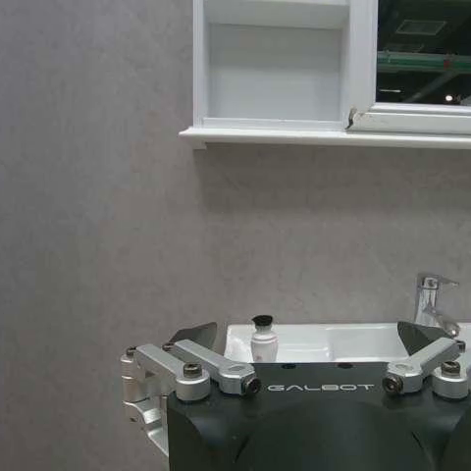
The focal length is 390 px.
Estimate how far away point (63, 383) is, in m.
0.798
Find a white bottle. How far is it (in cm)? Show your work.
Location: (263, 339)
Edge pixels: (251, 339), (277, 339)
Apparent size = 277 - 251 = 26 px
Physical size ~ 3.8 cm
Depth = focal length * physical size / apparent size = 390 * 3.8 / 26 = 57.0 cm
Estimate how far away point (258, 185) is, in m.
0.788
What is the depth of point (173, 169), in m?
0.774
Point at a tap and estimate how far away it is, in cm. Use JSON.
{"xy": [429, 316], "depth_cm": 73.6}
